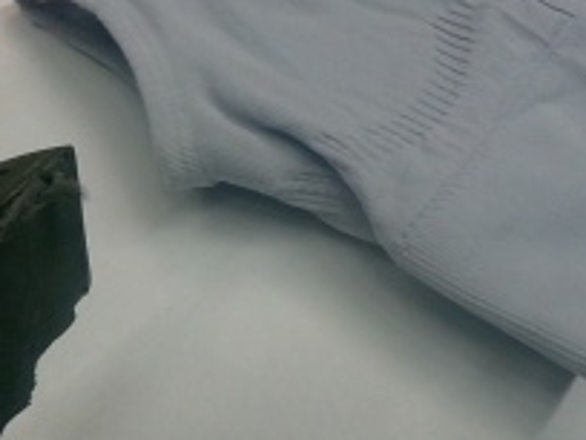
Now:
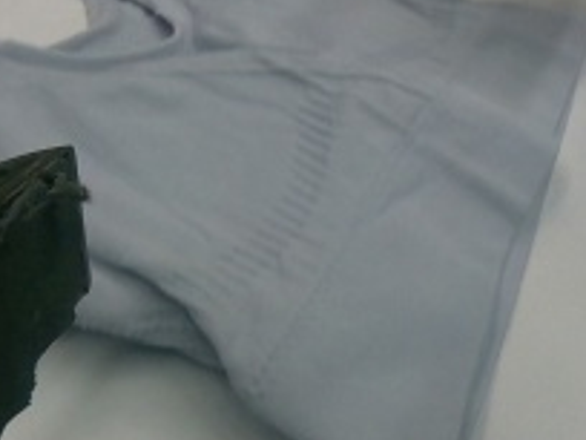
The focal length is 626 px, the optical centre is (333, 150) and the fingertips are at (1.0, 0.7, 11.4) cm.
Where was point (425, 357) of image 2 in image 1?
[571, 242]
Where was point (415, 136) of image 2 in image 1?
[557, 48]
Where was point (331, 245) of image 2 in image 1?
[475, 133]
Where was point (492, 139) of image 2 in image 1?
out of view
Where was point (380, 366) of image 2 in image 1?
[527, 241]
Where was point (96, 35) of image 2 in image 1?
out of view
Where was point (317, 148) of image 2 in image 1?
[457, 51]
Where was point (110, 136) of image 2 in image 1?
[258, 26]
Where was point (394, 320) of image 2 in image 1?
[539, 205]
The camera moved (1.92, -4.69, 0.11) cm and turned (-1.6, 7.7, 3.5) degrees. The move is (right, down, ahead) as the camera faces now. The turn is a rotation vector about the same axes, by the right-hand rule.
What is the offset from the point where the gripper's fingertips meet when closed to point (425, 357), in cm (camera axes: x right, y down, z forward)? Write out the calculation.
In image 1: (571, 242)
Lens distortion: small
With the camera's turn undone = (571, 242) rotated by (1.6, -7.7, -3.5) degrees = (483, 209)
Parallax in y = 209 − 357 = -148 px
Pixels from centre = 209 − 150 = 59 px
Depth = (focal length × move down − pixels from centre × move ahead) ÷ parallax = (626 × (-4.69) − 59 × 0.11) ÷ (-148) = (-2935.94 − 6.49) ÷ (-148) = -2942.43 ÷ (-148) = 19.9 cm
Right of the camera = (x − centre x) × depth ÷ focal length = (425 − 333) × 19.9 ÷ 626 = 2.9 cm
Down from the camera = (y − centre y) × depth ÷ focal length = (357 − 150) × 19.9 ÷ 626 = 6.6 cm
Offset = (right, down, depth) − fingertips = (2.9, 6.6, 19.9) − (1.0, 0.7, 11.4) = (1.9, 5.9, 8.5) cm
Is that point where the fingertips would close? no
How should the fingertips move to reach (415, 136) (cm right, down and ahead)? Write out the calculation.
In image 1: (557, 48)
Lens distortion: small
With the camera's turn undone = (557, 48) rotated by (1.6, -7.7, -3.5) degrees = (460, 24)
Parallax in y = 24 − 136 = -112 px
Pixels from centre = 24 − 150 = -126 px
Depth = (focal length × move down − pixels from centre × move ahead) ÷ parallax = (626 × (-4.69) − (-126) × 0.11) ÷ (-112) = (-2935.94 − (-13.86)) ÷ (-112) = -2922.08 ÷ (-112) = 26.1 cm
Right of the camera = (x − centre x) × depth ÷ focal length = (415 − 333) × 26.1 ÷ 626 = 3.4 cm
Down from the camera = (y − centre y) × depth ÷ focal length = (136 − 150) × 26.1 ÷ 626 = -0.6 cm
Offset = (right, down, depth) − fingertips = (3.4, -0.6, 26.1) − (1.0, 0.7, 11.4) = (2.4, -1.3, 14.7) cm
Is that point where the fingertips would close? no
